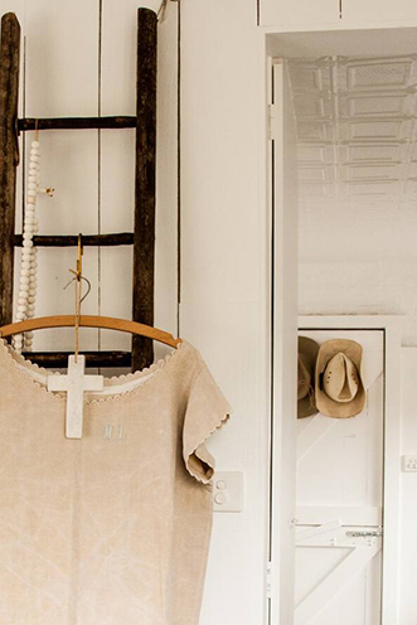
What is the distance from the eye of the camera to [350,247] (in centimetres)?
424

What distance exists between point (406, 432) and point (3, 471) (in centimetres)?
300

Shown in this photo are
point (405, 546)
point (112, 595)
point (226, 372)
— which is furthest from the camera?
point (405, 546)

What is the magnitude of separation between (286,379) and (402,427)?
7.52 feet

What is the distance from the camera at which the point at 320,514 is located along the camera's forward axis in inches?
162

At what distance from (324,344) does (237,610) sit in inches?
101

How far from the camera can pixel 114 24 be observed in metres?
1.88

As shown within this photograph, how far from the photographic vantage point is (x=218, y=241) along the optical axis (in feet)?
5.86

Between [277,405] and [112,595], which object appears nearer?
[112,595]

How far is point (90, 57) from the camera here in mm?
1879

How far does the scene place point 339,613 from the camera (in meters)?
4.07

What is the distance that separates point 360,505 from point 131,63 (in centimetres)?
281

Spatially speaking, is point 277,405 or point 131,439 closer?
point 131,439

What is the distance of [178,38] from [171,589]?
1.08m

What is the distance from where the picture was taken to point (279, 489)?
1.88 m

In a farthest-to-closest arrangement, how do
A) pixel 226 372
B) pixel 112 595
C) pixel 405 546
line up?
pixel 405 546, pixel 226 372, pixel 112 595

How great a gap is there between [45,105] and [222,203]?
0.42 metres

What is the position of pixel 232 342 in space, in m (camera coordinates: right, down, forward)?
(0.05, 0.06, 1.75)

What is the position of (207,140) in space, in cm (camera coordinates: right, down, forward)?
(0, -33, 182)

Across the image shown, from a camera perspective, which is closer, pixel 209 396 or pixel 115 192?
pixel 209 396

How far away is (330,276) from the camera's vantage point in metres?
4.37

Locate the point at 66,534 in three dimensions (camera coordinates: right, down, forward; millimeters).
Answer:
(-249, 388, 1491)

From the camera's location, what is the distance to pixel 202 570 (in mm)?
1565
